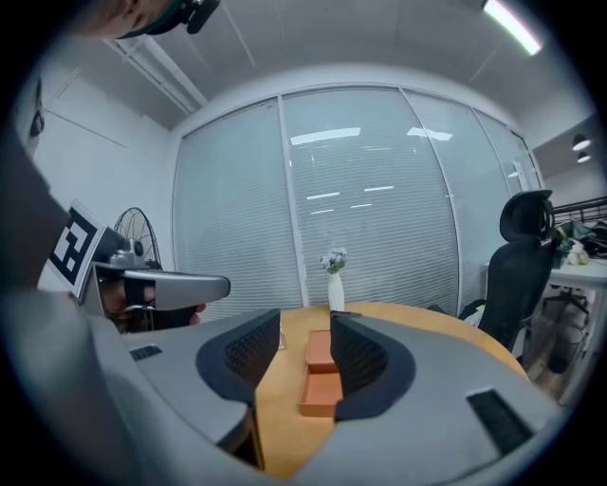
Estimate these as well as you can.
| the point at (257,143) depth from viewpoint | 93.7 cm. |
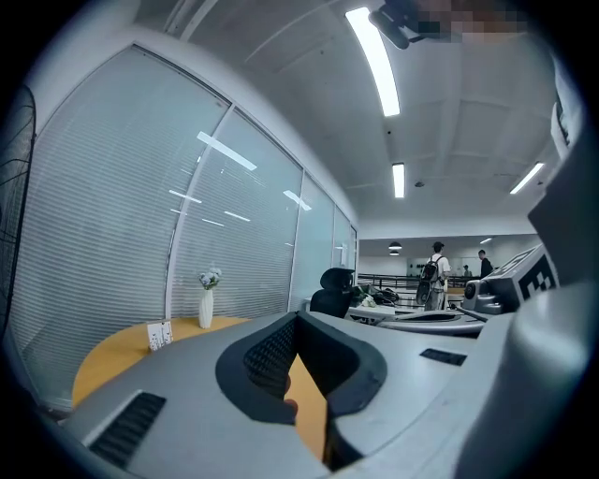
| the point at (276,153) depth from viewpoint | 139.4 cm. |
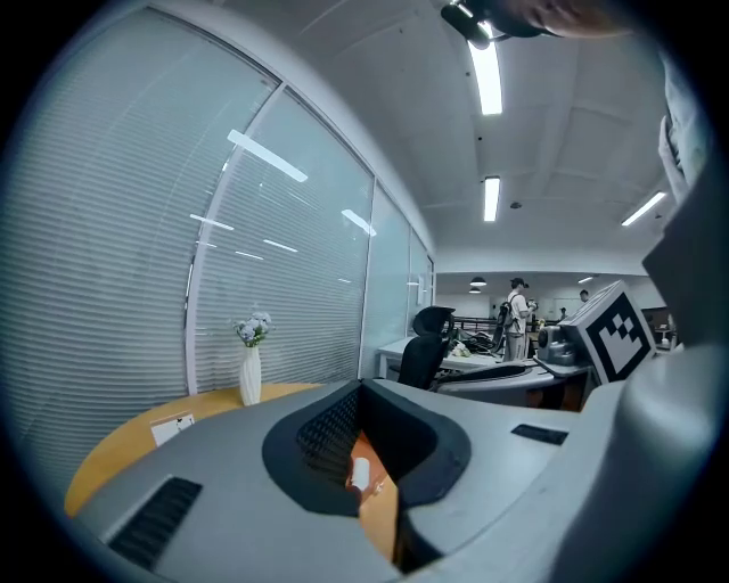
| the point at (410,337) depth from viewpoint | 239.6 cm. |
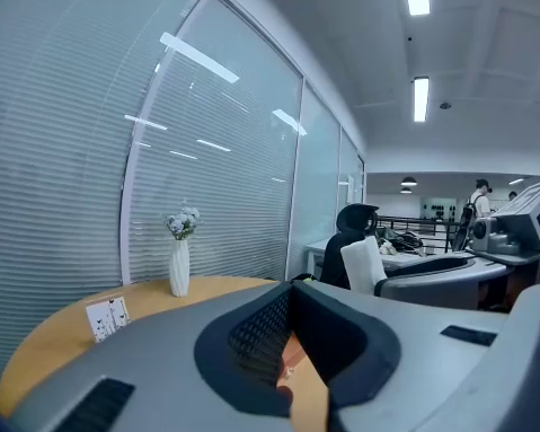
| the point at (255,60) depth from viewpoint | 91.3 cm. |
